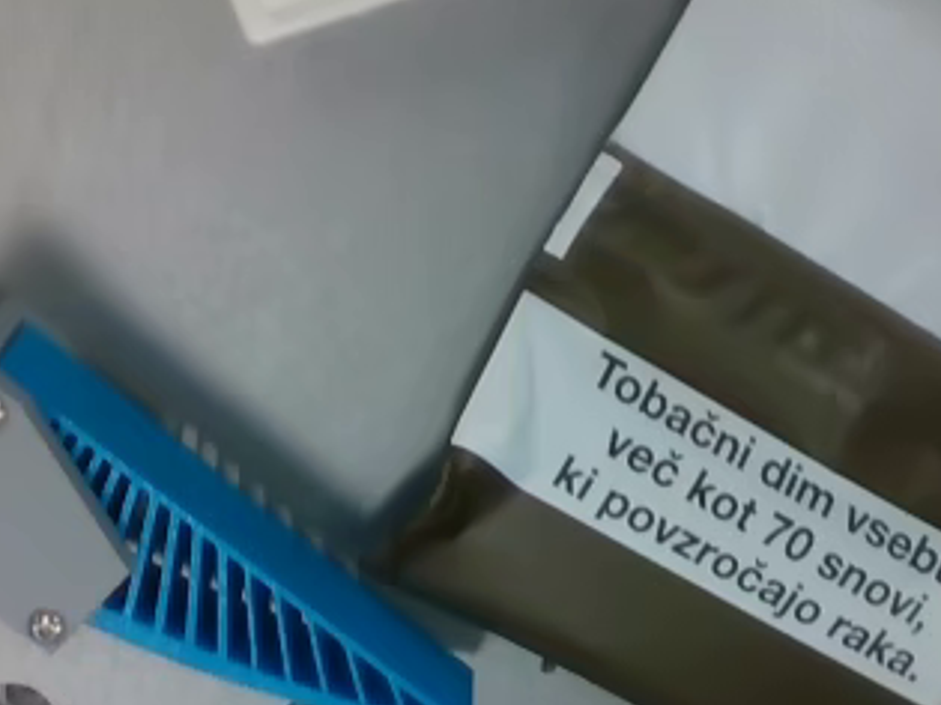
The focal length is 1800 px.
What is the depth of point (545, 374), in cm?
37.5
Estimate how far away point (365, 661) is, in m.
0.39
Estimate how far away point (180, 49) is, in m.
0.35
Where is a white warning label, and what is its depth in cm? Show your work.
Location: (587, 425)
Endpoints: (714, 592), (794, 452)
Size in pixels = √((794 - 714)² + (592 - 452)²) = 161 px
Physical size ≈ 3.5 cm
Depth = focal length · physical size / size in pixels = 1800 · 3.5 / 161 = 39.1 cm
